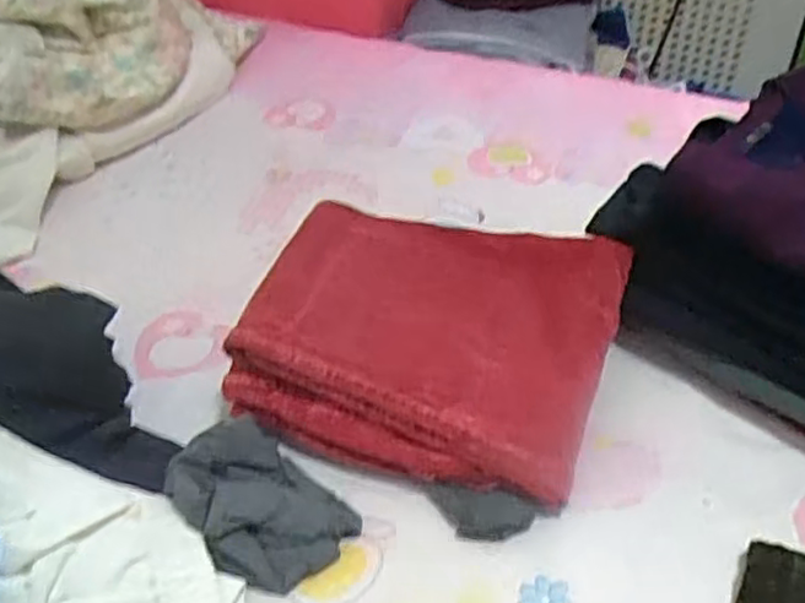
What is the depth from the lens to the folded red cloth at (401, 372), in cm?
69.0
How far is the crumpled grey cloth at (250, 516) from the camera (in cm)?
62.3
